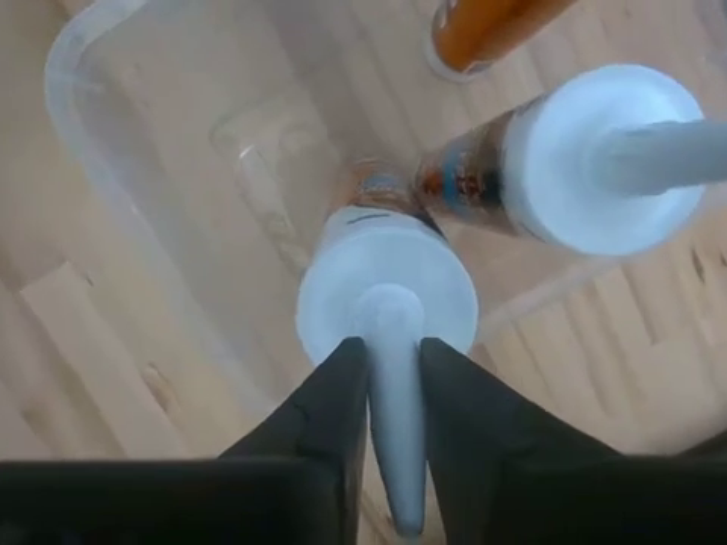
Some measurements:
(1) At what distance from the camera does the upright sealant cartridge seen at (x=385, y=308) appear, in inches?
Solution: 4.4 inches
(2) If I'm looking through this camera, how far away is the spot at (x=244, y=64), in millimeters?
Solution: 319 millimeters
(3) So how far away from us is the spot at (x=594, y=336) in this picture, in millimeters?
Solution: 366 millimeters
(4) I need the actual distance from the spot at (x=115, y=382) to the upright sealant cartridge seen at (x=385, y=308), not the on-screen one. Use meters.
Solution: 0.311 meters
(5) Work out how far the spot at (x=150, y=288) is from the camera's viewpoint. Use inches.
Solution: 13.4 inches
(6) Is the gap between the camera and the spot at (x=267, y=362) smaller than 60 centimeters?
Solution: Yes
